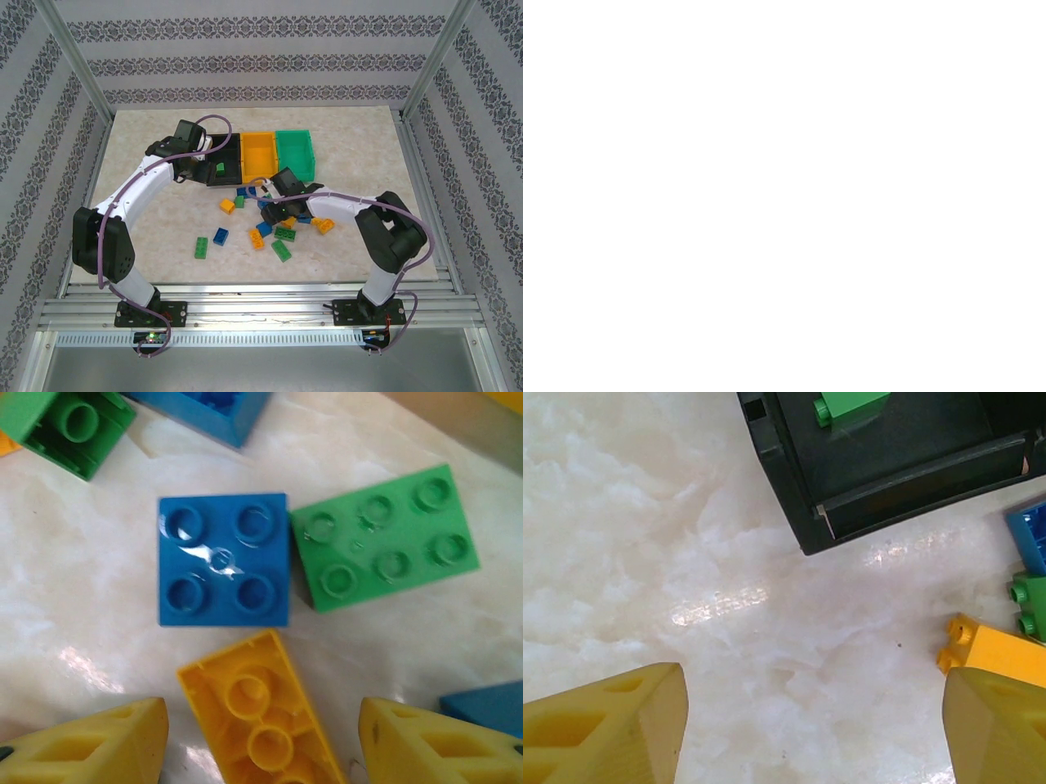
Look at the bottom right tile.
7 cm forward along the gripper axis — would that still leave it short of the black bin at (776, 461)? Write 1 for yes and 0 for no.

1

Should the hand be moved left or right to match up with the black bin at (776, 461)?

Left

